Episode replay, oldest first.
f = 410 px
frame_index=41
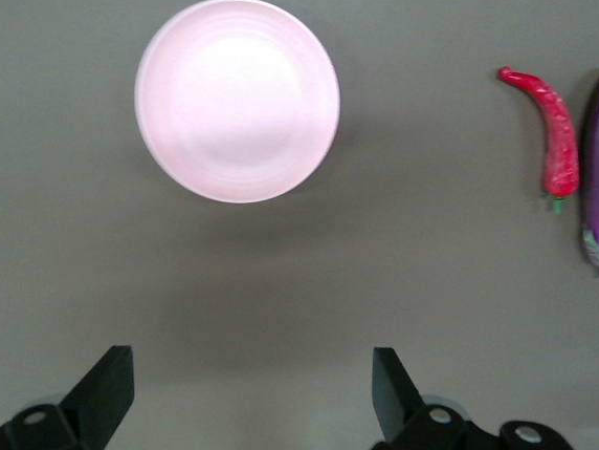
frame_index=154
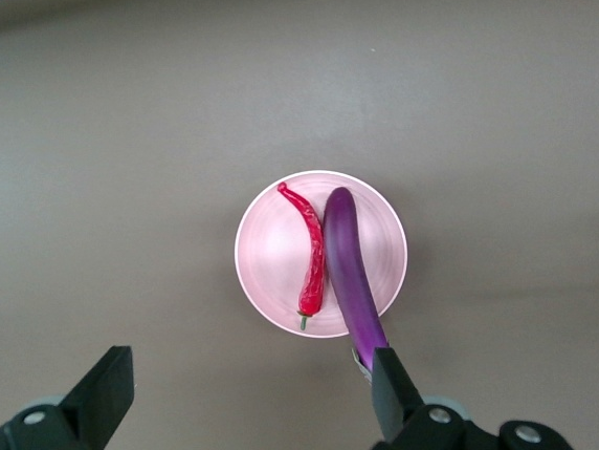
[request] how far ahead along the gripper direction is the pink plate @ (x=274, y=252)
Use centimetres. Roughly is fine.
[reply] 32
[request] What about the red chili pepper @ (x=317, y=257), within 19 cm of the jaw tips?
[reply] no
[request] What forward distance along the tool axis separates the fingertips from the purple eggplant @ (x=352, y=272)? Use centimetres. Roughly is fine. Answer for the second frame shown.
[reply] 26
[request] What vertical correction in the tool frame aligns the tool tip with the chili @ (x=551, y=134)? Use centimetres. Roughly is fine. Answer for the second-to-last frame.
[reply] up: 11
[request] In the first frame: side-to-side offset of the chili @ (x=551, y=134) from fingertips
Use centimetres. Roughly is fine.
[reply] right: 30
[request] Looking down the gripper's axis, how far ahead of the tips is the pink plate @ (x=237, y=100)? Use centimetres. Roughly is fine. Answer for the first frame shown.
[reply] 26
